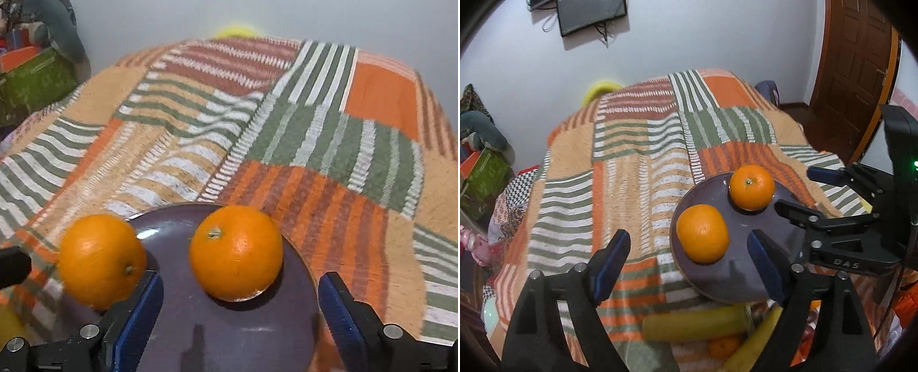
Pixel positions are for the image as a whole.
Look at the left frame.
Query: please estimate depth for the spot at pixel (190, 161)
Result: 281 mm
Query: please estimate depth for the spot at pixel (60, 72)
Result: 1226 mm
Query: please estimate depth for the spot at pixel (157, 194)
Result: 256 mm
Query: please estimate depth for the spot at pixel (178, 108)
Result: 358 mm
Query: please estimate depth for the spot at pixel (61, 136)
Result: 361 mm
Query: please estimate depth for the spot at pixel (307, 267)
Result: 180 mm
